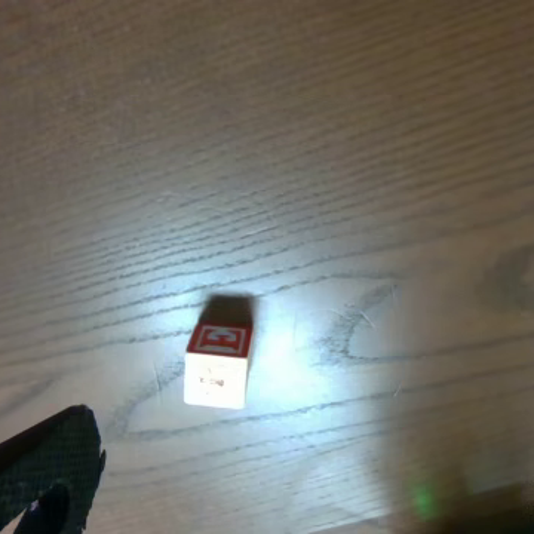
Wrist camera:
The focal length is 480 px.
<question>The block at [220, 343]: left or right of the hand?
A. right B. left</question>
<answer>B.</answer>
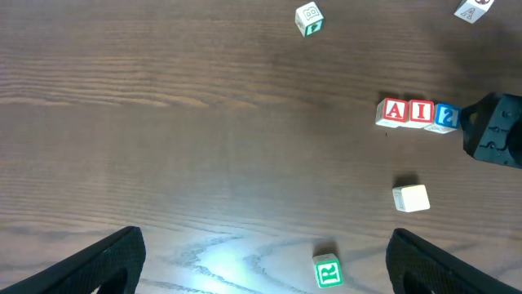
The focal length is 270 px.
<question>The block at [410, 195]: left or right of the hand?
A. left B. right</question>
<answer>B.</answer>
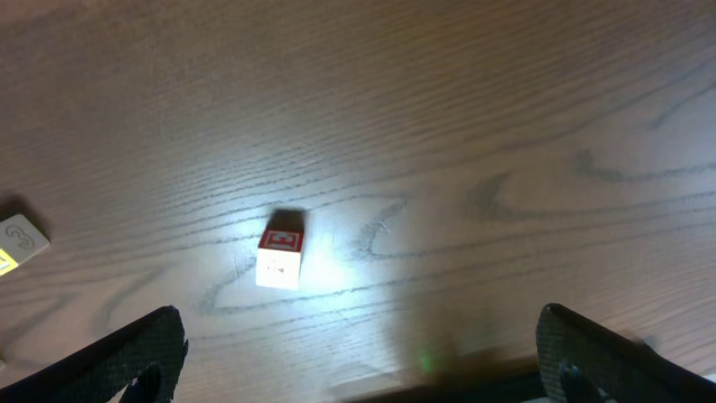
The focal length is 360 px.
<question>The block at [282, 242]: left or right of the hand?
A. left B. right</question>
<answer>A.</answer>
